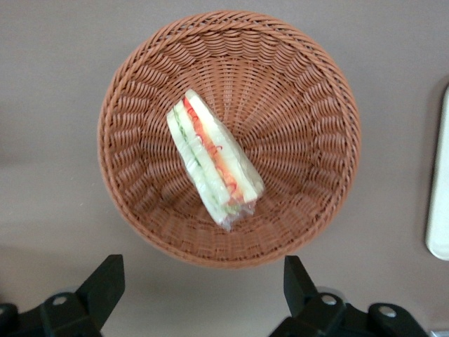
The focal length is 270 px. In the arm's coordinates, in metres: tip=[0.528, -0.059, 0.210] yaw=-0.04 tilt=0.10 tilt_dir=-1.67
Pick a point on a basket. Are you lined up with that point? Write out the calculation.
Basket: pixel (275, 88)
Spot straight below the gripper: (213, 204)
Offset right in the picture ≈ 0.071 m
Offset up in the picture ≈ 0.104 m
Picture right, in the arm's axes = (cos(yaw), sin(yaw)) = (cos(-0.04), sin(-0.04)) = (0.999, -0.040)
Picture up, in the arm's axes = (-sin(yaw), cos(yaw)) = (0.040, 0.999)
Move = offset right * picture right + offset up * picture up = 0.071 * (0.999, -0.040) + 0.104 * (0.040, 0.999) = (0.075, 0.101) m
Goal = tip + move = (0.528, -0.059) + (0.075, 0.101) = (0.603, 0.042) m
Distance to move = sqrt(0.075^2 + 0.101^2) = 0.126 m
Lined up (within 0.02 m)? 0.126 >= 0.02, so no
